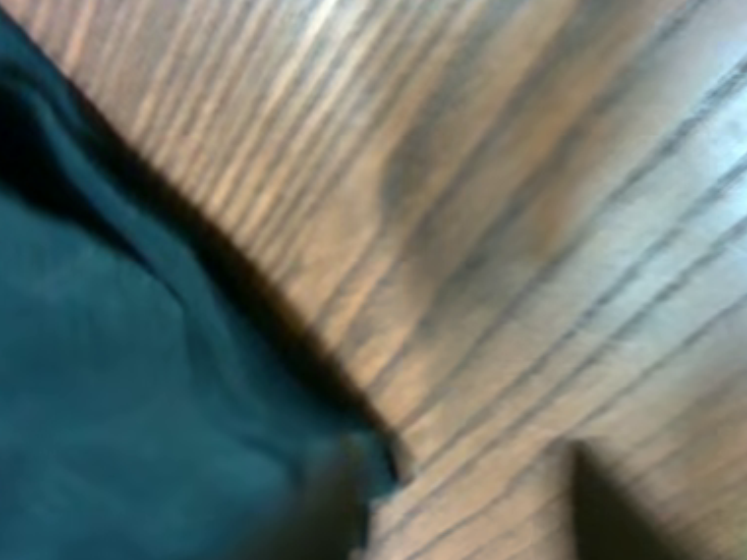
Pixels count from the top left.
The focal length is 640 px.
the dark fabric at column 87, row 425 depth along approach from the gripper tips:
5 cm
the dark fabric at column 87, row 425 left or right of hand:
left
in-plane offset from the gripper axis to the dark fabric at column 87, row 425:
left: 9 cm, then down: 3 cm
